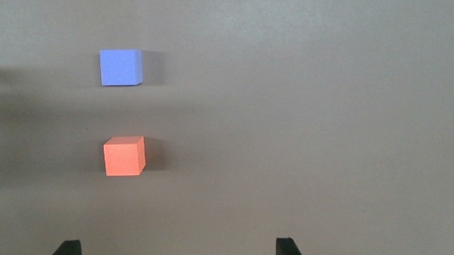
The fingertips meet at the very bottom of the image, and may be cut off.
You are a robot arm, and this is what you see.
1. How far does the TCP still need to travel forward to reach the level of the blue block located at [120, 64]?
~415mm
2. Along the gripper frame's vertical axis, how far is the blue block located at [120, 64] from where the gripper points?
Up 116mm
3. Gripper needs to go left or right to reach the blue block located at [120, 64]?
Left
